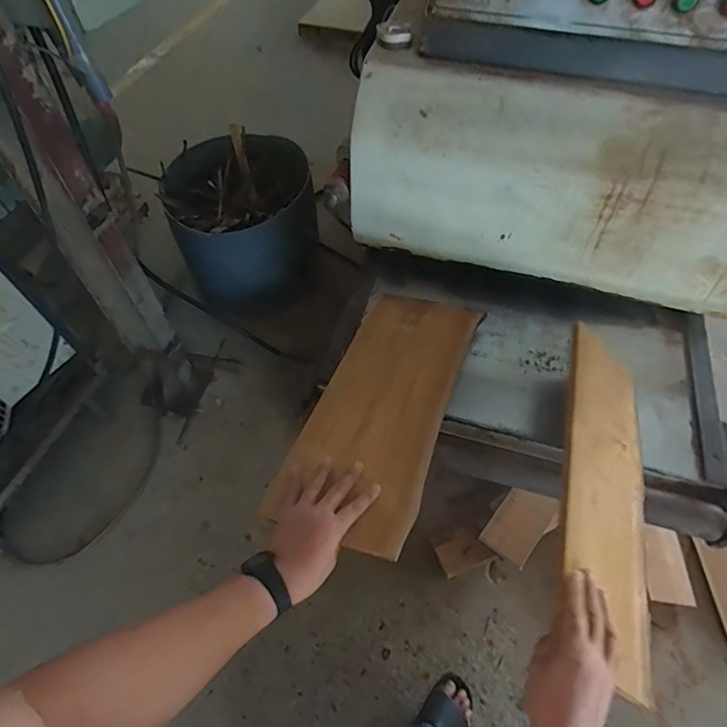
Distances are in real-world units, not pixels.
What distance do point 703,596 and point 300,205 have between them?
1.798m

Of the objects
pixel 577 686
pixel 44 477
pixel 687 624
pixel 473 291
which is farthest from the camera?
pixel 44 477

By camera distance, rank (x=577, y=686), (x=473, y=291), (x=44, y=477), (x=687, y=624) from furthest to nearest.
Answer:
(x=44, y=477) → (x=687, y=624) → (x=473, y=291) → (x=577, y=686)

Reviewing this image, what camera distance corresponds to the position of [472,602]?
1343 mm

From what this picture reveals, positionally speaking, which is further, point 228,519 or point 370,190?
point 228,519

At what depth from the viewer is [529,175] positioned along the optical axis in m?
0.742

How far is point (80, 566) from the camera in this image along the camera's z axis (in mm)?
1496

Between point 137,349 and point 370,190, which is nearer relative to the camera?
point 370,190

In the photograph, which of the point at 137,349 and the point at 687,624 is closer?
the point at 687,624

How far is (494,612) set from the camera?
1.321m

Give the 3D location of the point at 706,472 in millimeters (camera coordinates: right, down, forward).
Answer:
(546, 174, 741)

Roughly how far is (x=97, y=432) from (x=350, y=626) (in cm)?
108.1

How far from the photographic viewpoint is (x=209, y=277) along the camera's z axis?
5.895 feet

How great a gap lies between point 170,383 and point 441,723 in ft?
4.288

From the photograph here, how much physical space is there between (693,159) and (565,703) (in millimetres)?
726

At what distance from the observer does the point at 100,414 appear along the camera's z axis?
5.366ft

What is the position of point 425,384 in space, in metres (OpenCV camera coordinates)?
(0.099, 0.034, 0.737)

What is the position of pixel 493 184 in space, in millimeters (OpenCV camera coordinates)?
(214, -296, 769)

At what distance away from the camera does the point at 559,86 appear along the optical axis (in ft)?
2.321

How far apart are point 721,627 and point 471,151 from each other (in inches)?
57.71

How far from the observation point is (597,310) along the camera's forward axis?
95.6 cm

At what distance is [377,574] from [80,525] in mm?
1012

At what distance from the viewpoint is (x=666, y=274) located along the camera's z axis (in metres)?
0.807
